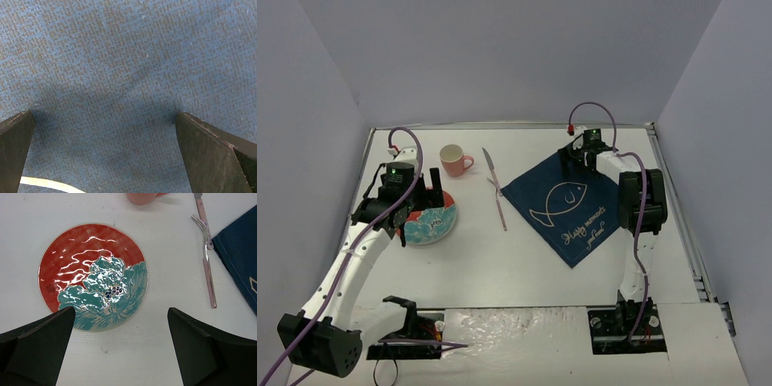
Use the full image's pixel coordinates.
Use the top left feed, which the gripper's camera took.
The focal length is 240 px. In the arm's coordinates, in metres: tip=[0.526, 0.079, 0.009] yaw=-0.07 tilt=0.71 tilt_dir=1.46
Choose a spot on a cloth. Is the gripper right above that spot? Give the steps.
Cloth: pixel (111, 28)
Where the gripper would land: (103, 115)
Offset right in the image ≈ 0.005 m
Offset up in the image ≈ 0.053 m
Image right, in the arm's axes = (cos(yaw), sin(yaw)) = (cos(-0.07), sin(-0.07)) = (0.998, -0.070)
Image up, in the arm's axes = (-sin(yaw), cos(yaw)) = (0.070, 0.998)
Move = offset right × image right + offset up × image up = 0.005 × (0.998, -0.070) + 0.053 × (0.070, 0.998) = (0.009, 0.053) m
New position = tip + move = (0.526, 0.079) + (0.009, 0.053) = (0.535, 0.132) m
Distance to move = √(0.009² + 0.053²) = 0.054 m
Lined up (within 0.02 m)? 0.054 ≥ 0.02, so no
